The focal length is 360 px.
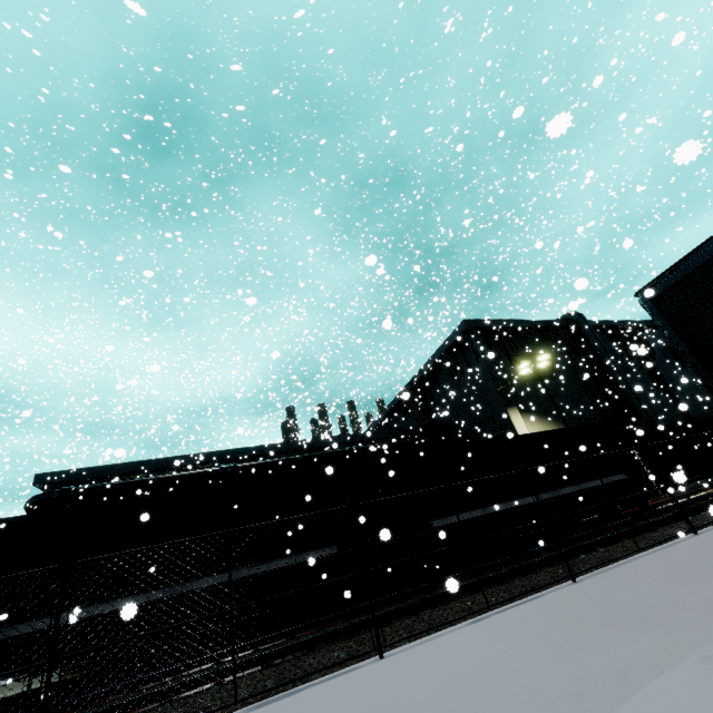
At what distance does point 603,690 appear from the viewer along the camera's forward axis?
11.2 ft

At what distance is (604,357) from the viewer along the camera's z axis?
30.8 meters

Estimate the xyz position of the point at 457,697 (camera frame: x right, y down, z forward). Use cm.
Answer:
(99, 335, 350)

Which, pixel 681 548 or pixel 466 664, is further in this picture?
pixel 681 548

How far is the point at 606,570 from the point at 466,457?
6797 millimetres

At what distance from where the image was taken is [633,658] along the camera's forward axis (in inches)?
149

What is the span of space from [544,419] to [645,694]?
27824 millimetres

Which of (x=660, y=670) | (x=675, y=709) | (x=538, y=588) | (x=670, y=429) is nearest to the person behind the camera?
(x=675, y=709)

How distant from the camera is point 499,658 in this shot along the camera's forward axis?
13.3 feet

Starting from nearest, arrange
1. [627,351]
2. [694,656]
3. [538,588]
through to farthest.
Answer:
[694,656]
[538,588]
[627,351]

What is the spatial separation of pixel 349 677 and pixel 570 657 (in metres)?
2.81

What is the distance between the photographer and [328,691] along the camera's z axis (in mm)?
4527

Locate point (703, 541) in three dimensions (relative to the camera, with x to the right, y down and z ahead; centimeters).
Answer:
(770, 412, 791)

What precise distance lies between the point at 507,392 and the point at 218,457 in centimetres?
2238

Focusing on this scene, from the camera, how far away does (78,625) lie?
324 inches

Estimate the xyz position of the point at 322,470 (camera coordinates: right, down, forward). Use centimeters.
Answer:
(-114, 384, 1200)

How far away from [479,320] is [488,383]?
547 cm

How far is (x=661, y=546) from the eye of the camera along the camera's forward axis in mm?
8172

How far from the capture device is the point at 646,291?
14.3 ft

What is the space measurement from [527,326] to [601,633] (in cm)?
3006

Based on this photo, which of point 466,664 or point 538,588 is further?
point 538,588

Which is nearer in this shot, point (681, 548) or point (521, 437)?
point (681, 548)

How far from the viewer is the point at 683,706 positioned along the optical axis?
2109 millimetres
